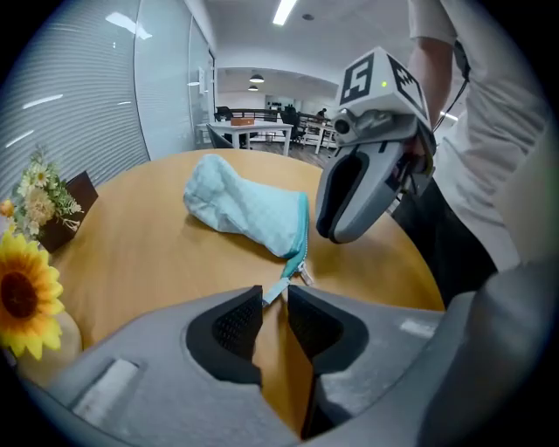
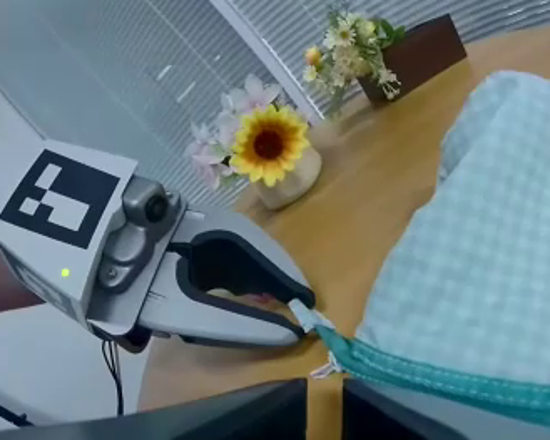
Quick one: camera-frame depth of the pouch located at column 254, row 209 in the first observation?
around 6.2 inches
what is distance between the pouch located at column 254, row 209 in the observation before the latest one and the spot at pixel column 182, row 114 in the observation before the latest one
around 75.0 inches
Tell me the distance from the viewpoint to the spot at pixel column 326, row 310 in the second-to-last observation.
around 2.6 inches
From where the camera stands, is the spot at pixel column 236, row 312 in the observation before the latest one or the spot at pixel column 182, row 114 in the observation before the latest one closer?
the spot at pixel column 236, row 312 in the observation before the latest one
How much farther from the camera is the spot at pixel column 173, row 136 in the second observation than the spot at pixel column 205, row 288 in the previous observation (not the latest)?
34.8 inches
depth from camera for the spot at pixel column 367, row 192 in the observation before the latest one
around 3.7 inches
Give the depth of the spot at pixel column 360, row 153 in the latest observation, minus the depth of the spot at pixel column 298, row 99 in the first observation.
-141.1 inches
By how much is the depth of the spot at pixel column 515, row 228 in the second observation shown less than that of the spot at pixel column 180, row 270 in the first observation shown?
1.6 inches
